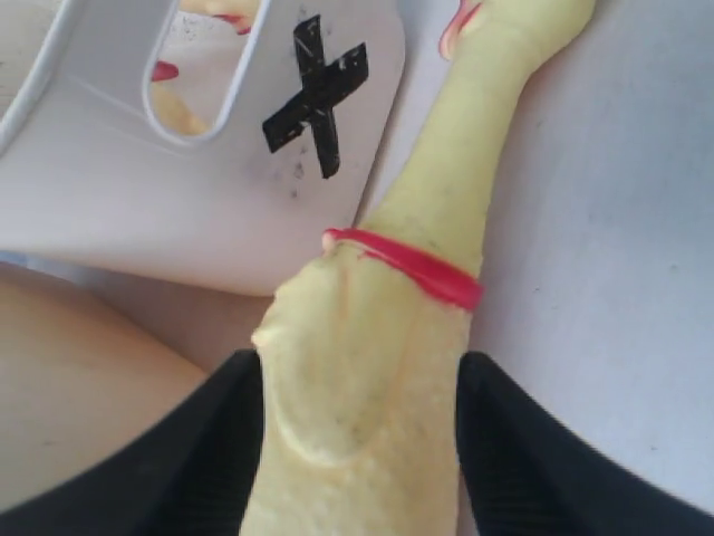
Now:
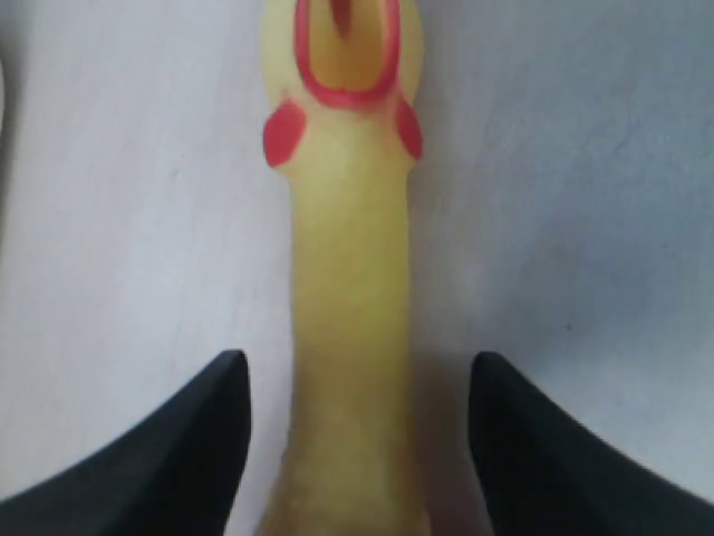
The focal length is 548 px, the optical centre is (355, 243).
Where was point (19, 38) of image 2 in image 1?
[416, 25]
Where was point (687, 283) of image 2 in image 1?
out of view
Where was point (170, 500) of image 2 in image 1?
on the gripper
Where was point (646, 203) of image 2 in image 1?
out of view
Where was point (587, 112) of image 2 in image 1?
out of view
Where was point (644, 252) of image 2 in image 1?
out of view
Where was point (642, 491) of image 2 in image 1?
on the gripper
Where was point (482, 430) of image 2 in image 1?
on the gripper
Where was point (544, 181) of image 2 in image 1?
out of view
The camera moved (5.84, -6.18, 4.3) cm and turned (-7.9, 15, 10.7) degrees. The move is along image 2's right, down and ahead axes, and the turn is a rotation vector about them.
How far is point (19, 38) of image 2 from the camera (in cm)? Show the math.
Match in image 1: (416, 25)
Lens distortion: small
Without the rotation = (416, 25) rotated by (7.9, -15, -10.7) degrees = (218, -67)
Disparity in x = 218 - 19 = 199 px
Pixels from centre = 218 - 355 = -137 px
Depth = (focal length * move right - pixels from centre * move ahead) / disparity = (548 * 5.84 - (-137) * 4.3) / 199 = (3200.32 - (-589.1)) / 199 = 3789.42 / 199 = 19.0 cm
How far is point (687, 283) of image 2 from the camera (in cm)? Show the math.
Match in image 1: out of view, so can't triangulate
Estimated depth ~ 12.5 cm
